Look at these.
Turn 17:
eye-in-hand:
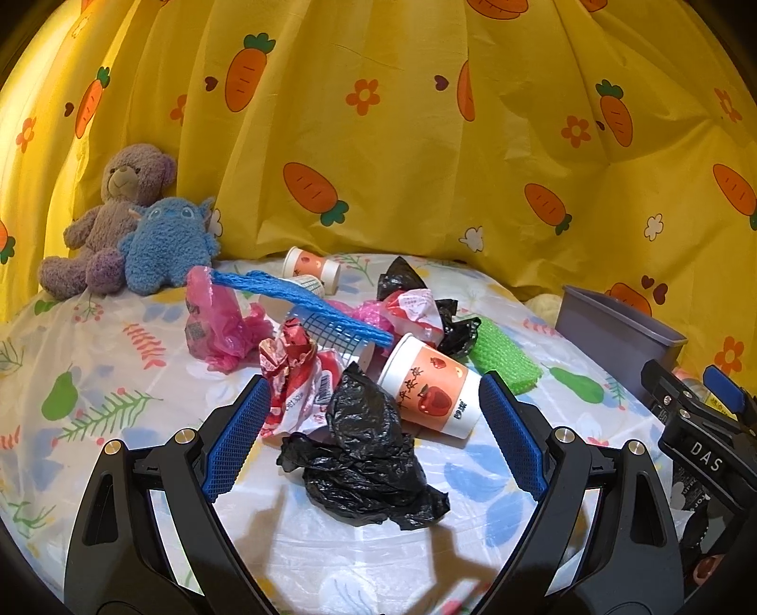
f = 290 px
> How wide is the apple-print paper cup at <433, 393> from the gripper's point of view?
5.8 cm
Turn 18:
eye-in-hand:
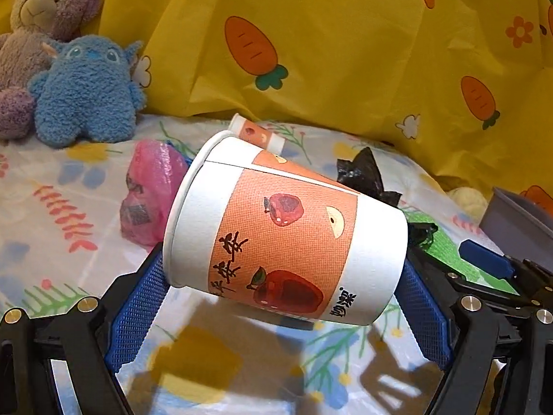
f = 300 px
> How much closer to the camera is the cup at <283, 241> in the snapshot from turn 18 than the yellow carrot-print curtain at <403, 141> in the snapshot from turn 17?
38.7 cm
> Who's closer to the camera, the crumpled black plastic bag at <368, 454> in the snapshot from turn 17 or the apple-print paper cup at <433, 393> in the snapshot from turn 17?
the crumpled black plastic bag
